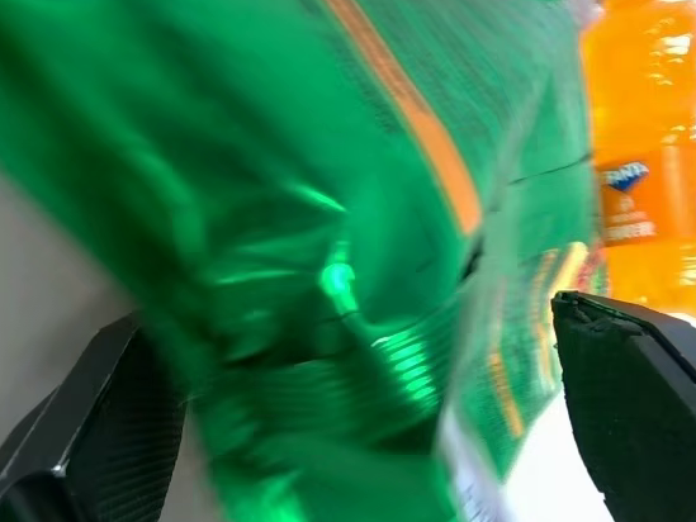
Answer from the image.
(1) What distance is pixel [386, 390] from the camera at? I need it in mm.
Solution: 73mm
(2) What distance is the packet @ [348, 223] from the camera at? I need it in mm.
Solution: 68mm
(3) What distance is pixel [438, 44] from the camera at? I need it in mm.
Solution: 93mm
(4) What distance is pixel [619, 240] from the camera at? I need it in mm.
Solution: 204mm
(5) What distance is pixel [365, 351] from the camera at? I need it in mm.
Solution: 72mm
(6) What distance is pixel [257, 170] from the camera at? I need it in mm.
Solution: 66mm
